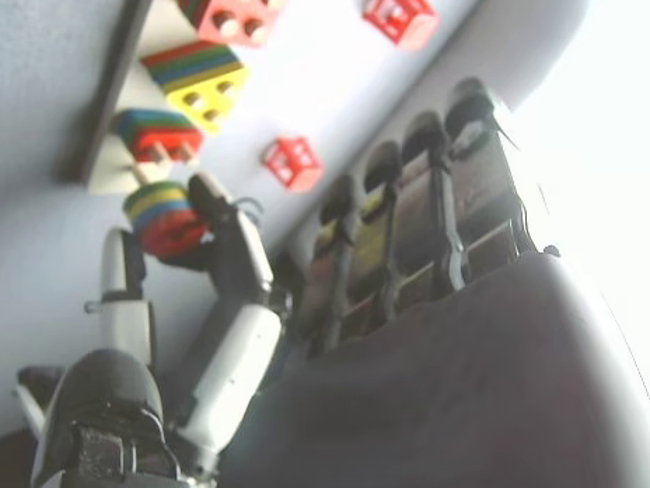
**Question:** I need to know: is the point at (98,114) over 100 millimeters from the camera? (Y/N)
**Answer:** Y

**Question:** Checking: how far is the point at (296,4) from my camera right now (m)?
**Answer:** Around 0.276 meters

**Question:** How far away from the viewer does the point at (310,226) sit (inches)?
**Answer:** Around 24.6 inches

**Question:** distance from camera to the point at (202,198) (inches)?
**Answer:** Around 11.0 inches

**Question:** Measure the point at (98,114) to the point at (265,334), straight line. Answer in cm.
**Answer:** Around 15.6 centimeters

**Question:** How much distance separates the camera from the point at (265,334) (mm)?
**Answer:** Around 269 millimeters

